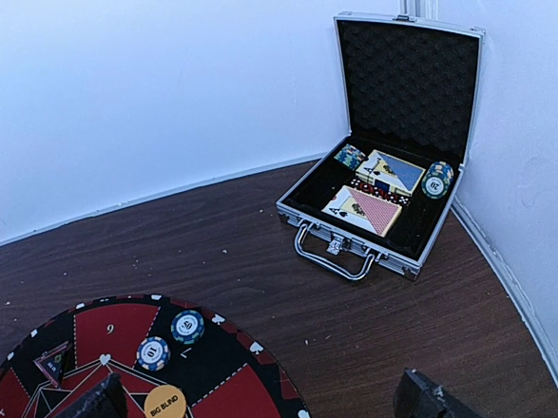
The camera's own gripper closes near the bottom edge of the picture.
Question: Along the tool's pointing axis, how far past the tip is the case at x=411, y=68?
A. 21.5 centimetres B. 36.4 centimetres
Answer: B

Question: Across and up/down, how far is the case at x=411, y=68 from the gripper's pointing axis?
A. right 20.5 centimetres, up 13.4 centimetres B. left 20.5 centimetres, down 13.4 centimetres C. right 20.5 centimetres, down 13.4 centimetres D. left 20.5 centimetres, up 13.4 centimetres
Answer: A

